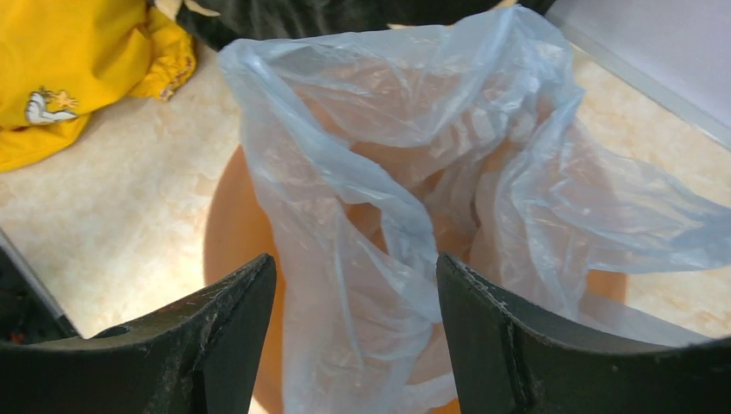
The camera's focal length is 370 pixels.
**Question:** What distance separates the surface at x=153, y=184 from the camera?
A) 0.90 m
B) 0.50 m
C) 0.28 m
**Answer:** B)

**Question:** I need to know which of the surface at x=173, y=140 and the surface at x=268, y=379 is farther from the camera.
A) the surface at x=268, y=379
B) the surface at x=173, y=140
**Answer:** B)

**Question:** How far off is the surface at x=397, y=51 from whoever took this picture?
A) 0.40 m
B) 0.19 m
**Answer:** B)

